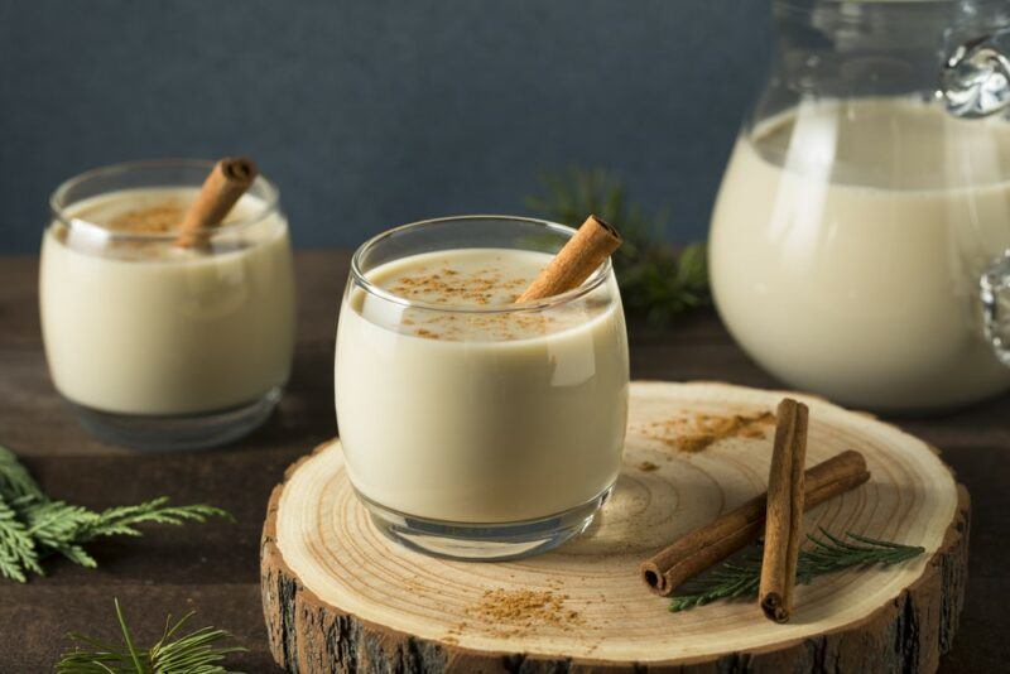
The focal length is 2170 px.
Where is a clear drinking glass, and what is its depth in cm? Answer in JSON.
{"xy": [477, 390], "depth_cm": 59.5}
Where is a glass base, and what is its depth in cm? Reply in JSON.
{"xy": [484, 533], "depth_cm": 61.6}
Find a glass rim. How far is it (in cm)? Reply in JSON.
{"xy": [495, 309], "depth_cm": 59.1}
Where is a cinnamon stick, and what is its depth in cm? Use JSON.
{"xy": [745, 525], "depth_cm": 62.8}
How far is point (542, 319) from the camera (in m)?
0.60
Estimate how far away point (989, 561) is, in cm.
68.6
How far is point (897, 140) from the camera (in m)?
0.75
